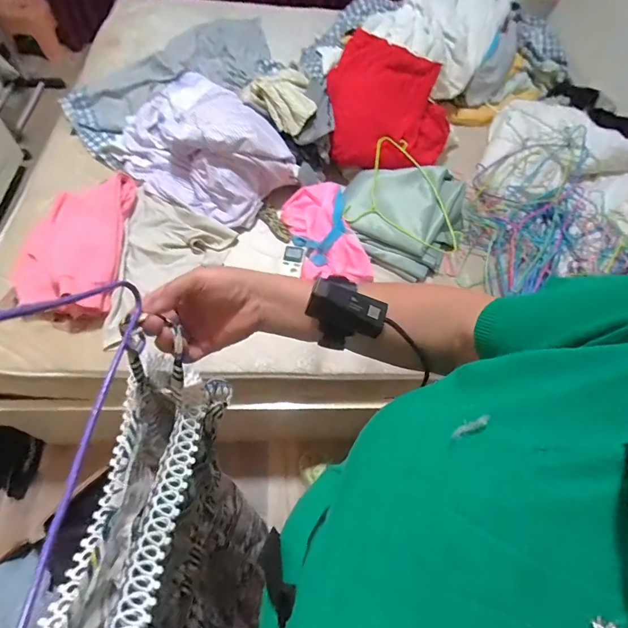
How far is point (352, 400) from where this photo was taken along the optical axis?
3.418 ft

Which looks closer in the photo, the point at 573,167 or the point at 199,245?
the point at 199,245

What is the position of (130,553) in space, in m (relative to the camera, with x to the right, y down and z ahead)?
(-0.156, 0.204, 0.347)

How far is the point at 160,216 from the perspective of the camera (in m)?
1.135

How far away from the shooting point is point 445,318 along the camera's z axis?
1.266 ft

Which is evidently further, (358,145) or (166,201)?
(358,145)

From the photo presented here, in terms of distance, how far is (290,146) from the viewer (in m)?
1.226

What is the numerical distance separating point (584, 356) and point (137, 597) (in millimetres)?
374

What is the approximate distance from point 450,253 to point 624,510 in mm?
1071

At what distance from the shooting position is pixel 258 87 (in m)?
1.235

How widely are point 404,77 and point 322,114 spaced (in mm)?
270

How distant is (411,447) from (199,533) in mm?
414

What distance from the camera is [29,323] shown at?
3.225 feet

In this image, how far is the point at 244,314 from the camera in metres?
0.391

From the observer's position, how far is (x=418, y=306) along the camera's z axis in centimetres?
39.5

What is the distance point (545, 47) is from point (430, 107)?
3.391 feet

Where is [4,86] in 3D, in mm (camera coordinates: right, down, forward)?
(-1439, -1059, 1896)

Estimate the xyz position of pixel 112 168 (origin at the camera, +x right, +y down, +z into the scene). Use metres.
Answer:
(-0.630, -0.453, 1.273)

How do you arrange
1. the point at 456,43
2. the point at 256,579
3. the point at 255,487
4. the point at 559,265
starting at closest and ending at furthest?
the point at 256,579, the point at 559,265, the point at 255,487, the point at 456,43

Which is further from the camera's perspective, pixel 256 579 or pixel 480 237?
pixel 480 237

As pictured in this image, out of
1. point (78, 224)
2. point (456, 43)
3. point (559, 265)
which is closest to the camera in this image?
point (78, 224)

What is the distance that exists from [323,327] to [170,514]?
0.751 feet

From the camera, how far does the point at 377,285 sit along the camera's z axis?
16.40 inches
